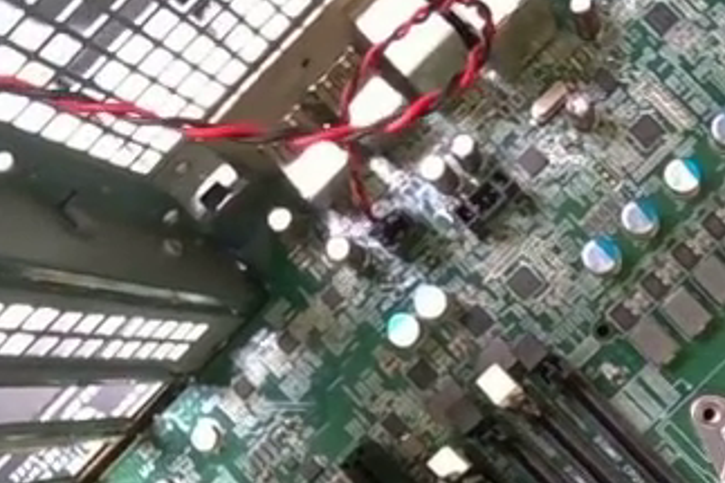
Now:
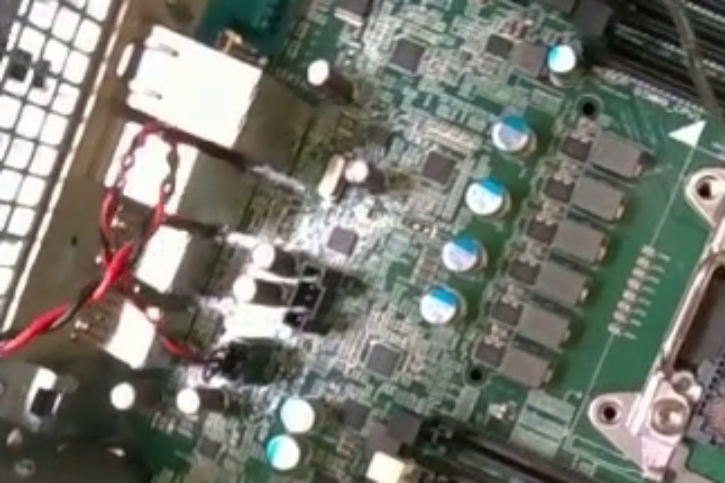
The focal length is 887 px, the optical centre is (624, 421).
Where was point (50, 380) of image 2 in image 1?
[229, 179]
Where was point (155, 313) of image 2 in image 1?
[347, 158]
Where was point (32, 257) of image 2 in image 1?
[268, 62]
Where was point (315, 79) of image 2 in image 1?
[575, 6]
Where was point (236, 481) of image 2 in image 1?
[343, 338]
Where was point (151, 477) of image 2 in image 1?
[266, 302]
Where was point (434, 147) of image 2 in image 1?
[651, 110]
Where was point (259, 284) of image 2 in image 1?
[446, 169]
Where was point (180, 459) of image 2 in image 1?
[301, 296]
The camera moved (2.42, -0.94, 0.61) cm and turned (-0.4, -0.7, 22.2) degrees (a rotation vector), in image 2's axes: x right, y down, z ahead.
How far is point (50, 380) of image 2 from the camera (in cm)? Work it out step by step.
Same point in image 1: (229, 179)
Lens distortion: too large to triangulate
Depth: about 18.4 cm
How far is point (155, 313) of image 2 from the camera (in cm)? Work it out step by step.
Same point in image 1: (347, 158)
Lens distortion: small
With the camera's turn undone = (347, 158) rotated by (0.4, 0.7, -22.2) degrees = (278, 274)
Disparity in x = 278 - 155 = 123 px
Pixels from centre = 278 - 624 = -346 px
Depth = (focal length * move right - pixels from centre * move ahead) / disparity = (887 * 2.42 - (-346) * 0.61) / 123 = (2146.54 - (-211.06)) / 123 = 2357.6 / 123 = 19.2 cm
